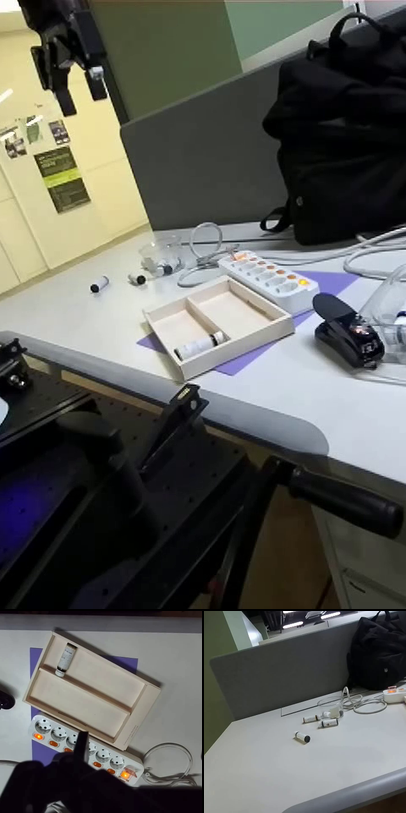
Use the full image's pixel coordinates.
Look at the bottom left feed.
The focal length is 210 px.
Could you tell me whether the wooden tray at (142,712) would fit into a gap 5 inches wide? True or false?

False.

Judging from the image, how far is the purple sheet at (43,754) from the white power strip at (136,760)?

~10.1 inches.

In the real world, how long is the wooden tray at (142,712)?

~11.2 inches.

